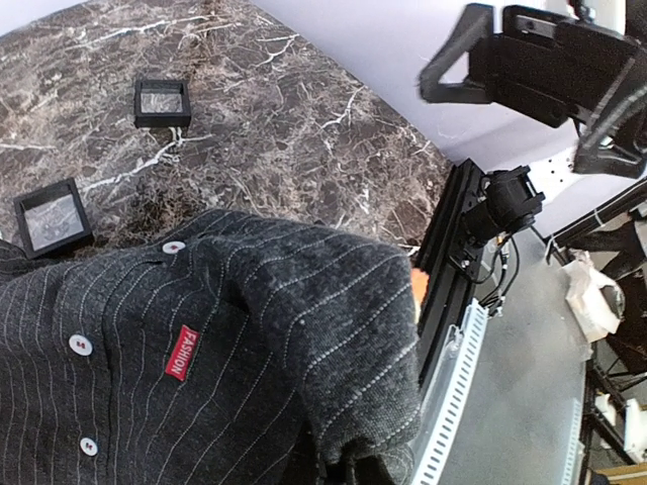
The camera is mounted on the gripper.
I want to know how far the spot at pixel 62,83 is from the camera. around 33.0 centimeters
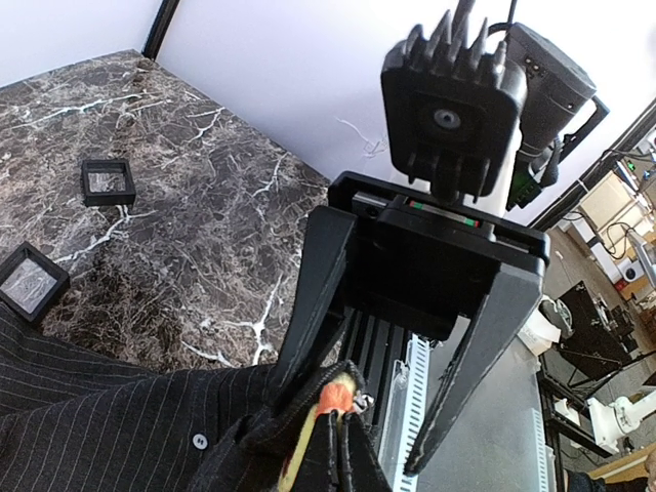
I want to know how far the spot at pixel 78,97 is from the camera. around 47.1 centimeters
